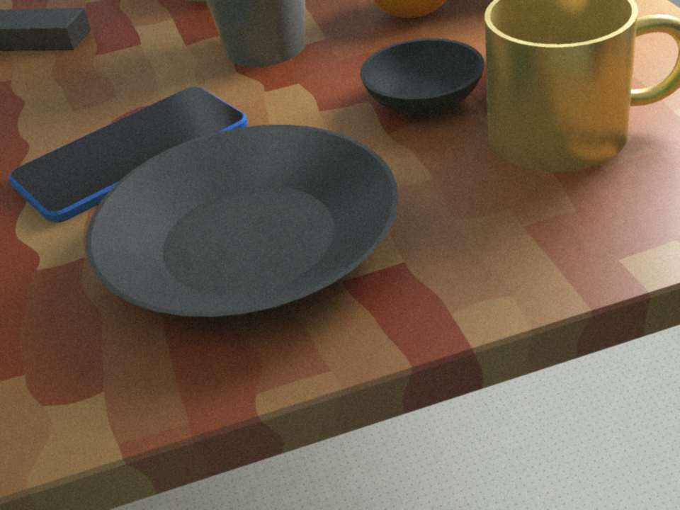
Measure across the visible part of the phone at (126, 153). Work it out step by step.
True size ≈ 14.8 cm
Endpoints: (27, 200), (229, 105)
Apparent size = √((229 − 27)² + (200 − 105)²) = 223 px
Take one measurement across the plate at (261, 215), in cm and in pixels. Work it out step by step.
True size ≈ 17.1 cm
Endpoints: (86, 253), (396, 187)
Apparent size = √((396 − 86)² + (253 − 187)²) = 317 px
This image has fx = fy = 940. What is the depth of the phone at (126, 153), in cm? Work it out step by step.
Depth = focal length × true size ÷ apparent size = 940 × 14.8 ÷ 223 = 62.4 cm
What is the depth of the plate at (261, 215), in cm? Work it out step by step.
Depth = focal length × true size ÷ apparent size = 940 × 17.1 ÷ 317 = 50.7 cm
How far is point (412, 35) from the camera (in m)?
0.71
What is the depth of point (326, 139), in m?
0.57
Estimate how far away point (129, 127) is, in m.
0.64
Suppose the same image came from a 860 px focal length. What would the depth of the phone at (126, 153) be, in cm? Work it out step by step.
Depth = focal length × true size ÷ apparent size = 860 × 14.8 ÷ 223 = 57.1 cm
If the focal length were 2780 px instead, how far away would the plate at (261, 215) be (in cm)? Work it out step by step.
Depth = focal length × true size ÷ apparent size = 2780 × 17.1 ÷ 317 = 150.0 cm
